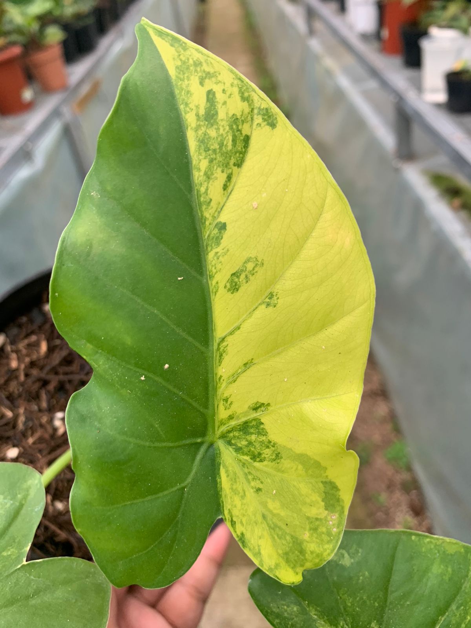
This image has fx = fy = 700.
- how far the metal post seen at (403, 134) from the white plastic pot seen at (439, 60)
Measure in feet. Answer in a sentence.
- My estimate is 0.5 feet.
- What's the camera depth reading for pixel (302, 406), in feet? Answer in a sentence.
- That's 2.3 feet.
- Of the terracotta pot seen at (48, 67) and the metal post seen at (403, 134), which is a longer way from the camera? Tell me briefly.
- The terracotta pot, I'd say.
